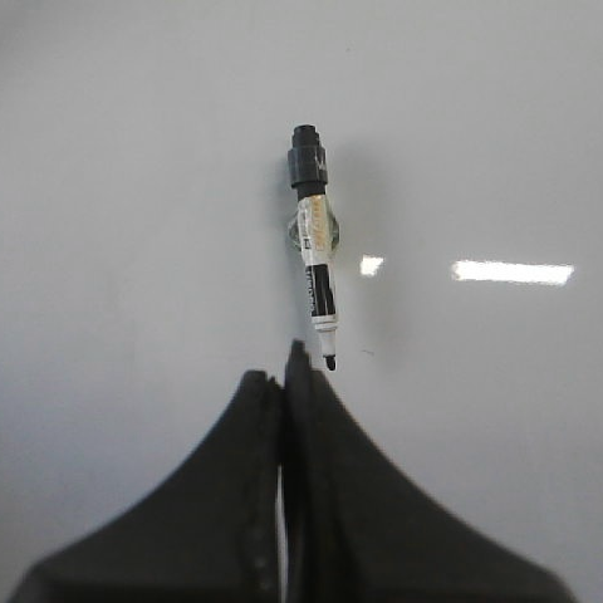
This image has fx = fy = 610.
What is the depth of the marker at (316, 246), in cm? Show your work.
Real span ~ 13.8 cm
Edge pixels: (303, 125), (331, 370)
Span in pixels = sqrt((331 - 303)**2 + (370 - 125)**2) = 247 px
Depth = focal length * real span / span in pixels = 610 * 13.8 / 247 = 34.1 cm
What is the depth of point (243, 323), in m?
0.365
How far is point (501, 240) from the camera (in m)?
0.362
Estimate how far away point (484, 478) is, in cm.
35.2
